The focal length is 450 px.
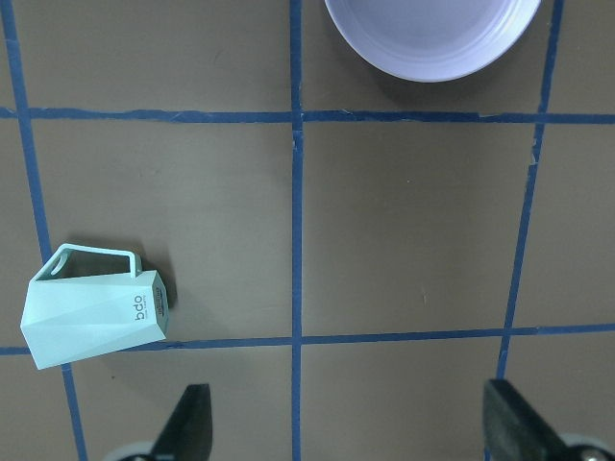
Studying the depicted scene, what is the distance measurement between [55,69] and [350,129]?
26.5 cm

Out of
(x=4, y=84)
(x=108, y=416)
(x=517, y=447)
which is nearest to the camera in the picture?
(x=517, y=447)

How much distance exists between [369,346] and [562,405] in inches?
10.61

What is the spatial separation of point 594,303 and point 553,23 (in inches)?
12.22

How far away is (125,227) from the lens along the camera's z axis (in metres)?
0.431

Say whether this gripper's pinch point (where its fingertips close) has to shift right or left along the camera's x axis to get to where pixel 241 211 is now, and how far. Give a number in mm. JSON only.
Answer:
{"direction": "left", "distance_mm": 80}

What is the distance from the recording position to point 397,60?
1.298 feet

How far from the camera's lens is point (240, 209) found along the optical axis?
17.24 inches

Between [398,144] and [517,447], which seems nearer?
[517,447]

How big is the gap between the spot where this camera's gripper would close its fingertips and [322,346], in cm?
34.0

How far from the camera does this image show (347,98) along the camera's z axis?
417 mm

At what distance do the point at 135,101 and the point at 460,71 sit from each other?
29.1 cm

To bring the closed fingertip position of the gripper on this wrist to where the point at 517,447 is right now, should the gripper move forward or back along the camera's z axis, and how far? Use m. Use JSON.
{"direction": "back", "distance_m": 0.039}

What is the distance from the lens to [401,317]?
49.2 centimetres

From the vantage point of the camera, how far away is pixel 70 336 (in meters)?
0.379

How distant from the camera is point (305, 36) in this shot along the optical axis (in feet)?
1.300

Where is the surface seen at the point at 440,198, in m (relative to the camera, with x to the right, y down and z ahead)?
(0.133, -0.035, 0.456)

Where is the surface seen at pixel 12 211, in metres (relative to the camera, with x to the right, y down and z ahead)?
(-0.278, -0.019, 0.415)

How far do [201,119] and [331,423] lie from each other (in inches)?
14.55

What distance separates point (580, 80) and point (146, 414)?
0.571 metres

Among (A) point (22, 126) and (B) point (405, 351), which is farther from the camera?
(B) point (405, 351)

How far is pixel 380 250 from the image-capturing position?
46.6cm

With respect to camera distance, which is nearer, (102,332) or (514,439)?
(514,439)

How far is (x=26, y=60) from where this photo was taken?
38.0 cm

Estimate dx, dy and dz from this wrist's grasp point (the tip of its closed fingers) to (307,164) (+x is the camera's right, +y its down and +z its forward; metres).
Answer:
(-0.015, -0.123, 0.271)

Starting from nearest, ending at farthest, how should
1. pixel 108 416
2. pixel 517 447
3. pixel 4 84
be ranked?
pixel 517 447 → pixel 4 84 → pixel 108 416

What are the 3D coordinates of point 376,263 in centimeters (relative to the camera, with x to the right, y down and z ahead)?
(7.0, 3.3, 47.0)
